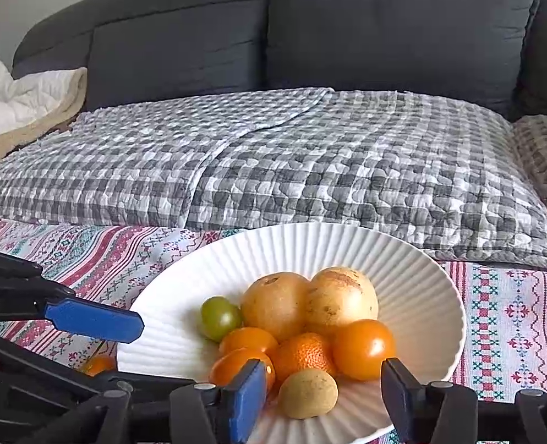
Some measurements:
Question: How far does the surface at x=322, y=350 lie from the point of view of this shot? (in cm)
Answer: roughly 20.6 centimetres

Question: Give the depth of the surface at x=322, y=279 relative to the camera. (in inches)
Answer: roughly 9.3 inches

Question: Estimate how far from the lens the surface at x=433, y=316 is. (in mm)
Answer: roughly 227 millimetres

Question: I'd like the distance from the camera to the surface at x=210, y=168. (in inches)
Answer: roughly 17.6 inches

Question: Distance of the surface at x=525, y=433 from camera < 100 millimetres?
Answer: yes

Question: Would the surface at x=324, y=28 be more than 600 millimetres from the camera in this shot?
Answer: yes

